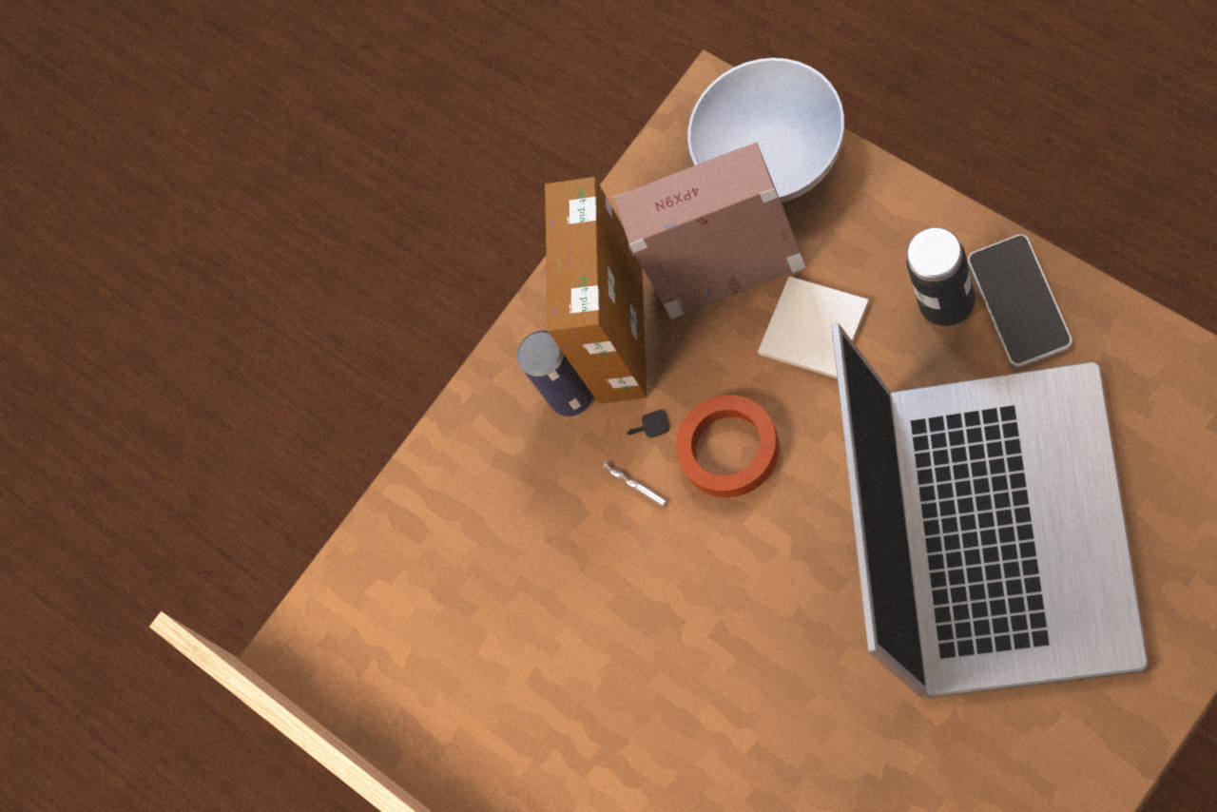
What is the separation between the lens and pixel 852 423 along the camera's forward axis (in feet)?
7.007

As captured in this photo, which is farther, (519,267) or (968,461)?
(519,267)

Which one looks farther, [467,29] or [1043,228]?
[467,29]

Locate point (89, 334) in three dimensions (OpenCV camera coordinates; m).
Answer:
(-0.850, -0.118, 3.564)

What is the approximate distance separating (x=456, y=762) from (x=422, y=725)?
0.192 ft

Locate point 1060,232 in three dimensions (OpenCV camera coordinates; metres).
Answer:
(0.667, -0.256, 3.209)

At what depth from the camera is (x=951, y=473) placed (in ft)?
7.538

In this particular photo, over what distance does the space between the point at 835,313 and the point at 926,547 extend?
0.290 m

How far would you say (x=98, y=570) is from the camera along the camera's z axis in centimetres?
340.7

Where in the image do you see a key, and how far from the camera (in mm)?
(653, 424), 2410 mm

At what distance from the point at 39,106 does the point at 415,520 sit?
1647 mm

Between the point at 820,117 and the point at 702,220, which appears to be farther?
the point at 820,117

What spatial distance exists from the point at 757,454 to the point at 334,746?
1.797 feet

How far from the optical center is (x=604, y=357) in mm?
2314

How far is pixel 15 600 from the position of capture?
3.425m

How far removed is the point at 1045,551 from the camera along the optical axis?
88.32 inches

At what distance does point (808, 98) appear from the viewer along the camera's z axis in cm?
248.2

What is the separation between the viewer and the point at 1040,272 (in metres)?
2.356

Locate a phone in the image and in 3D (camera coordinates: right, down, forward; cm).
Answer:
(1019, 300), at (44.4, -11.4, 235.0)
